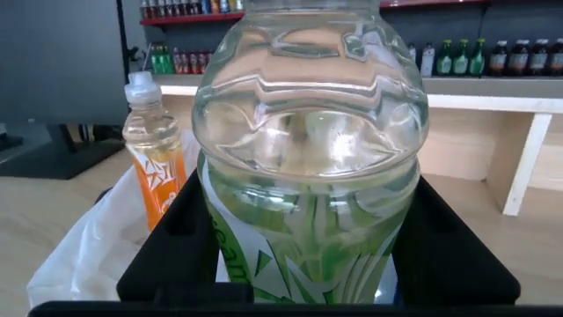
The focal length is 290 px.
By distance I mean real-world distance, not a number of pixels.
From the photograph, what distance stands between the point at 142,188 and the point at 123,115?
0.329 metres

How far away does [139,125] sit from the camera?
1.146ft

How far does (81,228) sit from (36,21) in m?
0.496

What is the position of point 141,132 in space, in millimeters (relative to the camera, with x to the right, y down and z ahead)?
(-170, -32, 350)

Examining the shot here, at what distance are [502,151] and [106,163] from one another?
0.847 metres

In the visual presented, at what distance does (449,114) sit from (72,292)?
61.3 centimetres

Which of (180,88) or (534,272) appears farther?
(180,88)

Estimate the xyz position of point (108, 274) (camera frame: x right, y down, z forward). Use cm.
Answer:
(-21.3, 14.3, 35.4)

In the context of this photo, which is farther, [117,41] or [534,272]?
[117,41]

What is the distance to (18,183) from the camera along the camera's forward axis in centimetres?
64.3

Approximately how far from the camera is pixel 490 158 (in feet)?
1.671

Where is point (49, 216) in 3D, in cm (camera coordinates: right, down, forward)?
(-41.8, 10.4, 51.6)

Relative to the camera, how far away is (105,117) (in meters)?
0.650

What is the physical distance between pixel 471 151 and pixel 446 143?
0.145 feet

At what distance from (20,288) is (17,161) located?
0.536 m

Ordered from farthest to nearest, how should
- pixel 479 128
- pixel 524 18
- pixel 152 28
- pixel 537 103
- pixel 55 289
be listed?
pixel 152 28 → pixel 524 18 → pixel 479 128 → pixel 537 103 → pixel 55 289

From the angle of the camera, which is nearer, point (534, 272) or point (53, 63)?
point (534, 272)

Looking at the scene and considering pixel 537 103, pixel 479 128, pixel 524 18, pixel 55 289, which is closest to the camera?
pixel 55 289

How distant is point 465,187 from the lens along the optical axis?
1.719ft

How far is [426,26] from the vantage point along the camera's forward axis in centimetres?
180.0

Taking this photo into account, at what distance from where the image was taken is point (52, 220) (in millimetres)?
501

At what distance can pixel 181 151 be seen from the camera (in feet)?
1.305

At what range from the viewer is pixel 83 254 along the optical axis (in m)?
0.351
